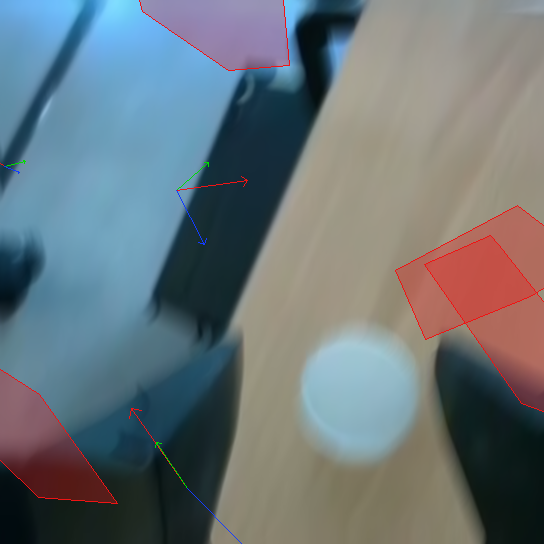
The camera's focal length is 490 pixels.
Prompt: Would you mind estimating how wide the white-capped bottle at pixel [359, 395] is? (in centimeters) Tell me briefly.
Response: 2.6 cm

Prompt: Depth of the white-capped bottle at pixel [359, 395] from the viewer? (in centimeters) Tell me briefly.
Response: I'd say 10.7 cm.

